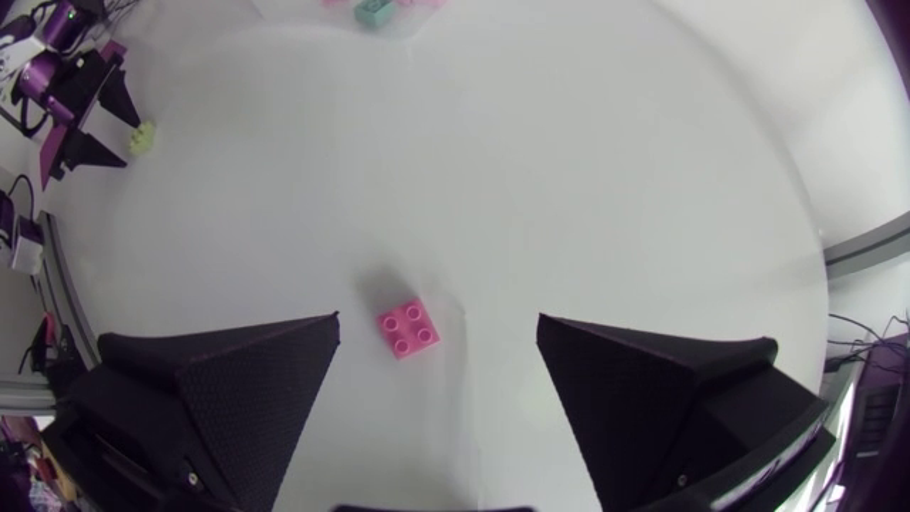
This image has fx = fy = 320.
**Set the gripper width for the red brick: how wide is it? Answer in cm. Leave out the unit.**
3.3

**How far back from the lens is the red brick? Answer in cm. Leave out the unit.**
20.6

